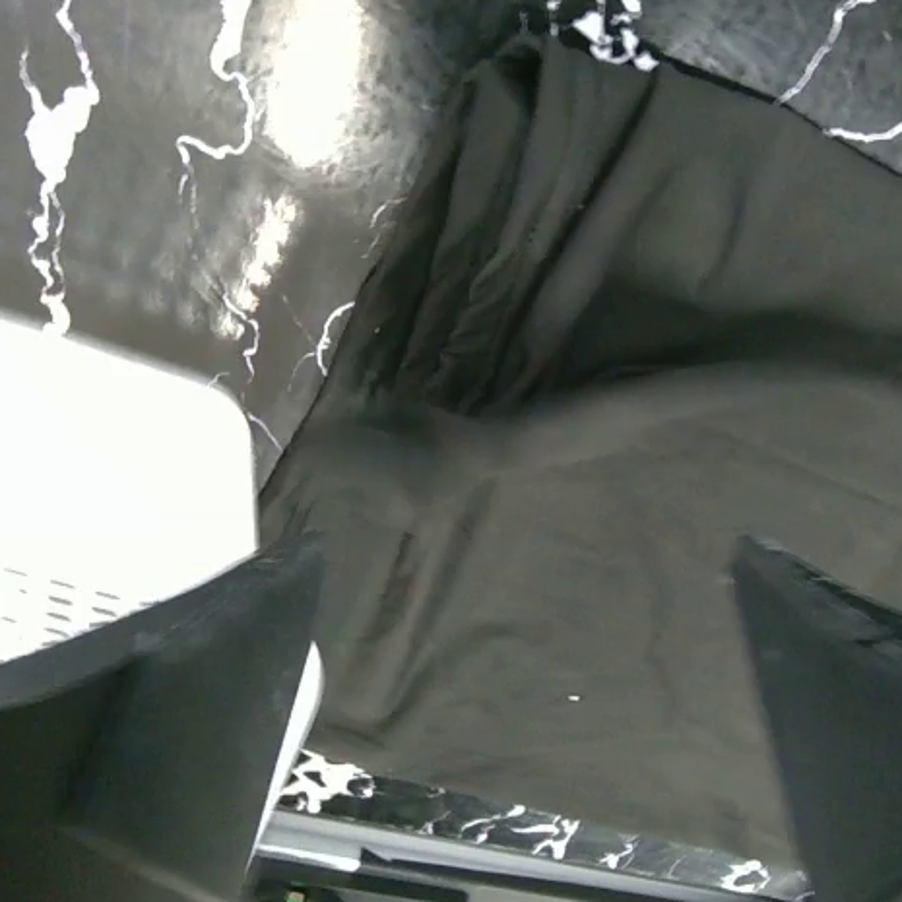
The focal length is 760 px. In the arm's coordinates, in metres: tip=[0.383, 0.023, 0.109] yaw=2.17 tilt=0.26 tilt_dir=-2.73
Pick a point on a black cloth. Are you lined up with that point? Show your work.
Black cloth: at (658, 326)
Spot straight below the gripper: (514, 341)
Gap right in the image ≈ 0.042 m
Gap up in the image ≈ 0.001 m
Image right, in the arm's axes = (cos(yaw), sin(yaw)) = (cos(2.17), sin(2.17)) = (-0.564, 0.826)
Image up, in the arm's axes = (-sin(yaw), cos(yaw)) = (-0.826, -0.564)
Move = gap right * image right + gap up * image up = 0.042 * (-0.564, 0.826) + 0.001 * (-0.826, -0.564) = (-0.025, 0.034) m
New position = tip + move = (0.383, 0.023) + (-0.025, 0.034) = (0.358, 0.057) m
Length of the move = sqrt((-0.025)^2 + 0.034^2) = 0.042 m
Lined up (within 0.02 m)? 0.042 >= 0.02, so no
